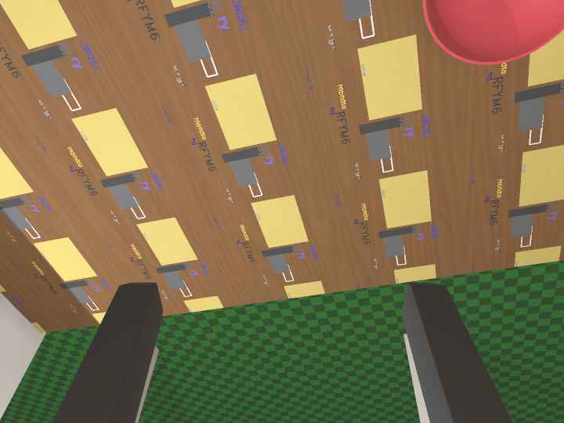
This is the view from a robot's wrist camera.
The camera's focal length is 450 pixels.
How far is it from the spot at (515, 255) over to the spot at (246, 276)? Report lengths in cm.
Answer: Straight-line distance, the spot at (515, 255) to the spot at (246, 276): 44.2 cm.
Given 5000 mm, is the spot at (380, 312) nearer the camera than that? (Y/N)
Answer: Y
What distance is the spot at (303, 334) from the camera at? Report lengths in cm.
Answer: The spot at (303, 334) sits 238.8 cm from the camera.
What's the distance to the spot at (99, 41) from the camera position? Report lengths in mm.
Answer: Seen from the camera, the spot at (99, 41) lies at a depth of 539 mm.
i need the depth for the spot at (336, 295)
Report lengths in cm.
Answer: The camera is separated from the spot at (336, 295) by 217.9 cm.
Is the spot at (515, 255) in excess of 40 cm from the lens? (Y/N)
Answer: Y
